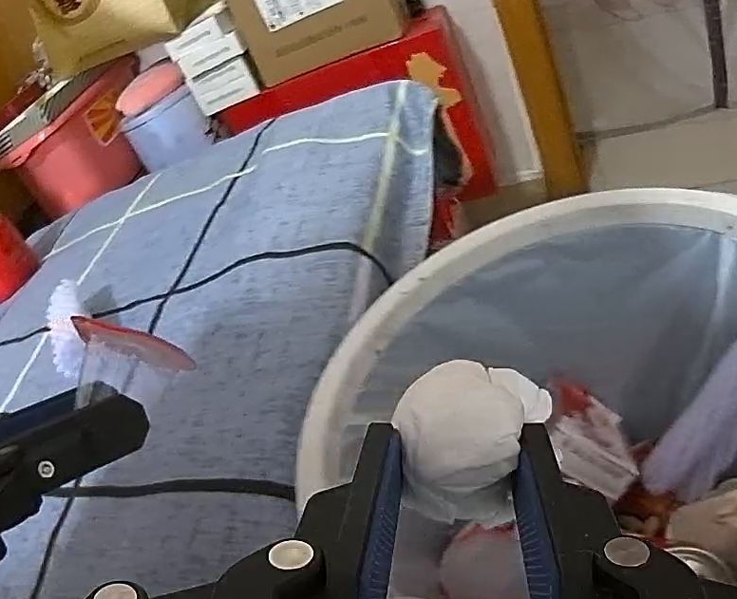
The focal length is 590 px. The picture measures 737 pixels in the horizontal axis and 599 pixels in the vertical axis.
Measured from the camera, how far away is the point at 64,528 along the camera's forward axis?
10.12 inches

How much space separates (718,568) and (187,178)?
57.0 cm

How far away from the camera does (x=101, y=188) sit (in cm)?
99.3

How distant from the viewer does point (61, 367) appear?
1.172ft

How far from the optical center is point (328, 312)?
0.306 metres

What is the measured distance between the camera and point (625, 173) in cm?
116.3

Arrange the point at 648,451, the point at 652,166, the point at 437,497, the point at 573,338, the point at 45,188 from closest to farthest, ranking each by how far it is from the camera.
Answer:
1. the point at 437,497
2. the point at 648,451
3. the point at 573,338
4. the point at 45,188
5. the point at 652,166

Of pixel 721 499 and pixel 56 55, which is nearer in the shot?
pixel 721 499

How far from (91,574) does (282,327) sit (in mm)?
160

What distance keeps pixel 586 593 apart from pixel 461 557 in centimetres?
21.4

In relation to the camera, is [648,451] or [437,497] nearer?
[437,497]

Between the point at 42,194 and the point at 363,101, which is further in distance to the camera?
the point at 42,194

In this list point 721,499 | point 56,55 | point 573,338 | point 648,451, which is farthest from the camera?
point 56,55

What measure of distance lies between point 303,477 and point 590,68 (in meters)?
1.261

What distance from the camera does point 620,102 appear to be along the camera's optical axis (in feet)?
4.072

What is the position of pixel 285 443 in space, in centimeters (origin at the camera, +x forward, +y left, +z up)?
(24.5, 3.7, -6.1)

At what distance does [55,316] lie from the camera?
39.7cm

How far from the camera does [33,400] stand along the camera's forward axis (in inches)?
14.90

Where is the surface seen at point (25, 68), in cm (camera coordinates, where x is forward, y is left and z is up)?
(104.1, 76.4, 48.8)

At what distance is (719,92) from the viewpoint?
3.757ft

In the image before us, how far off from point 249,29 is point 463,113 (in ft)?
1.217

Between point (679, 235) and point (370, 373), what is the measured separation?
16.3 centimetres

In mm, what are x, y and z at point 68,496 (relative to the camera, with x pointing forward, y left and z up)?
(275, 166, -104)
